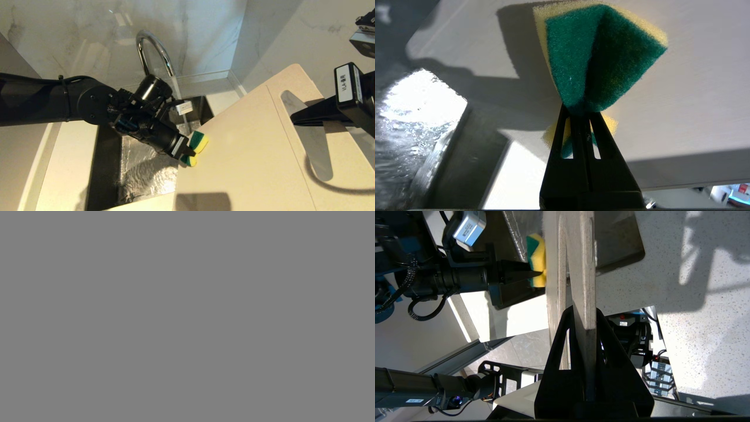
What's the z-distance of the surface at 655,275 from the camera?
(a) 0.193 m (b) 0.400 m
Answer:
b
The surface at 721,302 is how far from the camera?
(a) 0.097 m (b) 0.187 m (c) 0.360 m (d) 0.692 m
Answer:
c
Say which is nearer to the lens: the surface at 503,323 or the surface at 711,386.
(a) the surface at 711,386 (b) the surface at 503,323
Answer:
a
